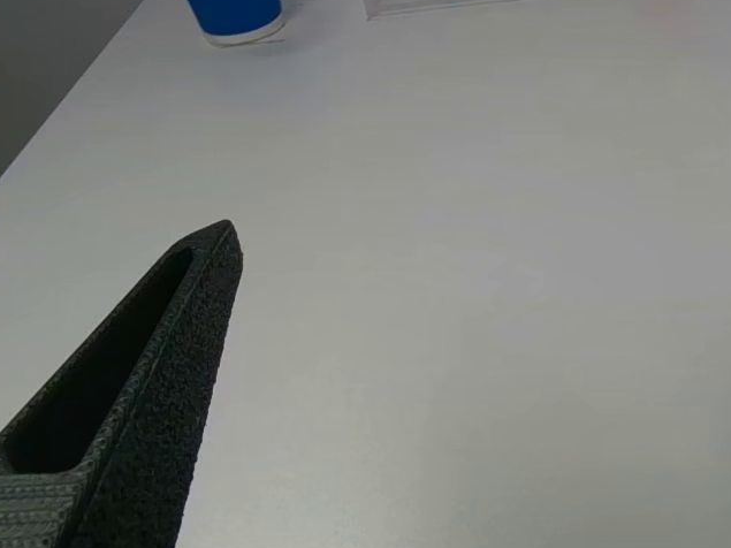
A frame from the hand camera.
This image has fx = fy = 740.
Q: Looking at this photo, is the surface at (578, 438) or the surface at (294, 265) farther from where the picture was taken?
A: surface at (294, 265)
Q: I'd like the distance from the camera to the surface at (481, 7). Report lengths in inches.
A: 20.2
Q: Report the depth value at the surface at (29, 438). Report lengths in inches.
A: 3.3
